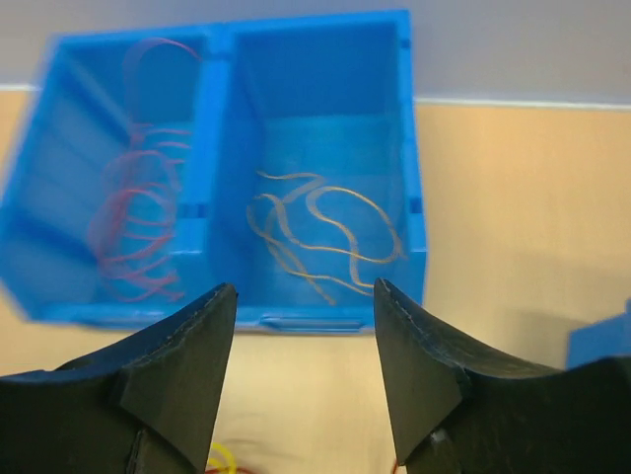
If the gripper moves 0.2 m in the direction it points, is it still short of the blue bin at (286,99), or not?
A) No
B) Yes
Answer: B) Yes
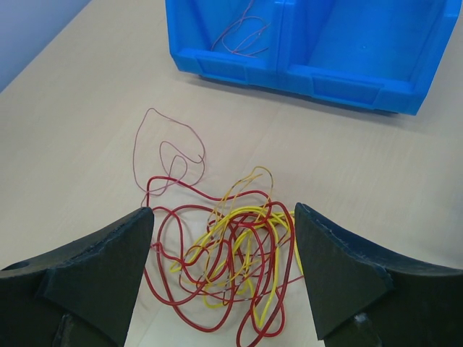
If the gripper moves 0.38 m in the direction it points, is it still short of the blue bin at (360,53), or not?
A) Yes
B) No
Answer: B) No
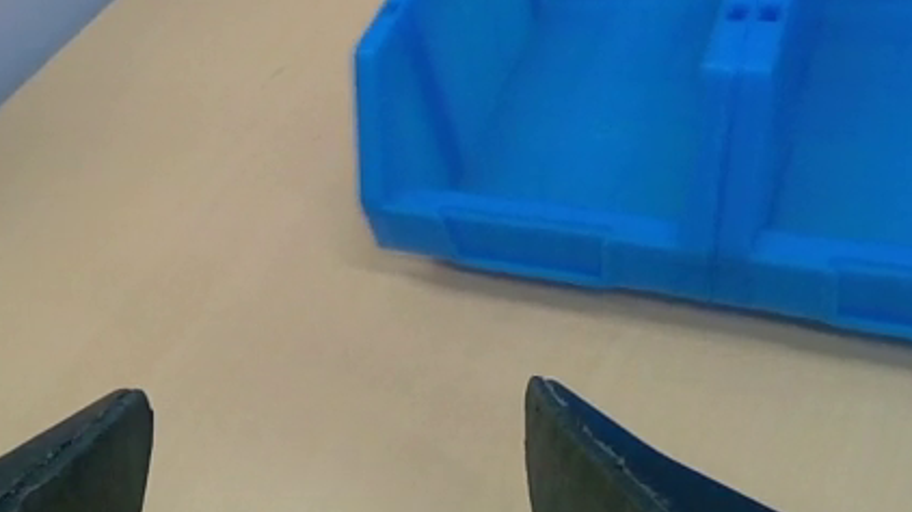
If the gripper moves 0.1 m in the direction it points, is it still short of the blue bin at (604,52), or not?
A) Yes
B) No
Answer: A) Yes
